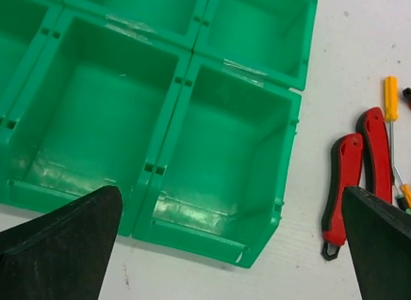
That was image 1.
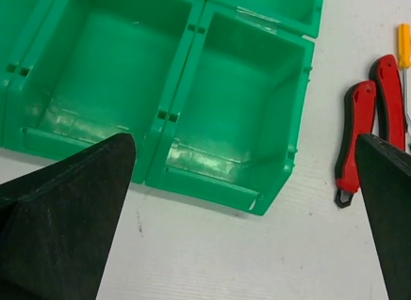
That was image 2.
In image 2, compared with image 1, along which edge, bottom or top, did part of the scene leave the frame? Top
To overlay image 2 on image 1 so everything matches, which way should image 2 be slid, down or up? Down
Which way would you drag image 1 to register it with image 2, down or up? Up
